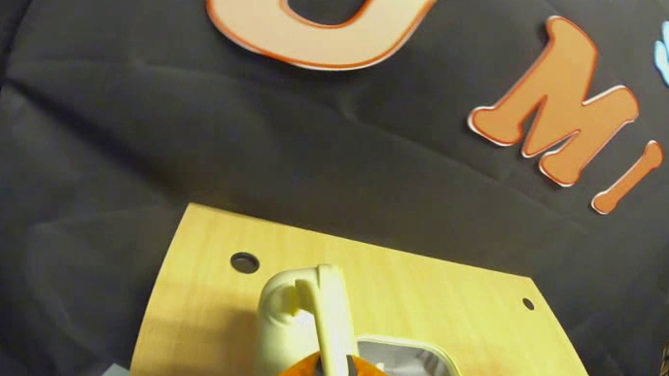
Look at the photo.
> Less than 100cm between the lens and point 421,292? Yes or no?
yes
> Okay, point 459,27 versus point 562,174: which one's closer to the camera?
point 459,27
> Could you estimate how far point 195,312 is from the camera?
42.8cm
